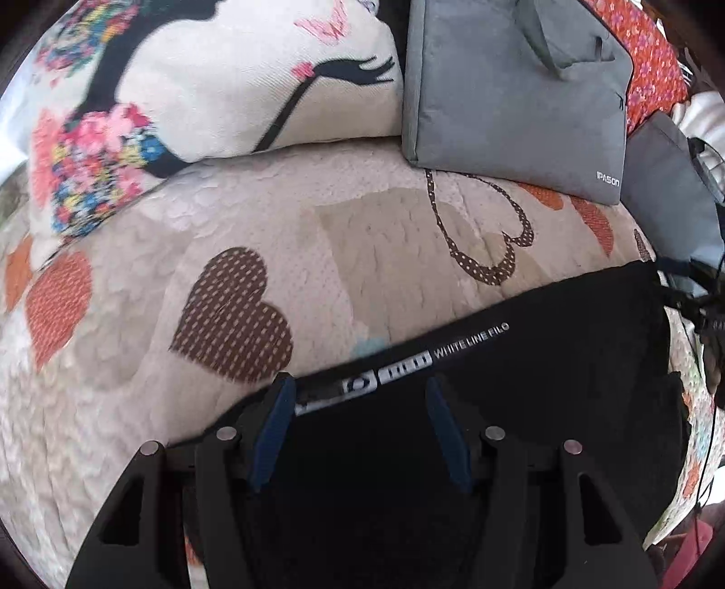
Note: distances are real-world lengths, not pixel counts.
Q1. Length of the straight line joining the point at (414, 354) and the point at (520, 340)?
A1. It comes to 7.1 centimetres.

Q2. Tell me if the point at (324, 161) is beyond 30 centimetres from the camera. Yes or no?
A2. No.

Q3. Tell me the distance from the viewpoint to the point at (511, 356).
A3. Depth: 14.8 centimetres.

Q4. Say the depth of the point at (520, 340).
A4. 15.3 centimetres or so.

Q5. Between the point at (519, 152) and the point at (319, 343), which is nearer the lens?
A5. The point at (319, 343) is the nearer one.

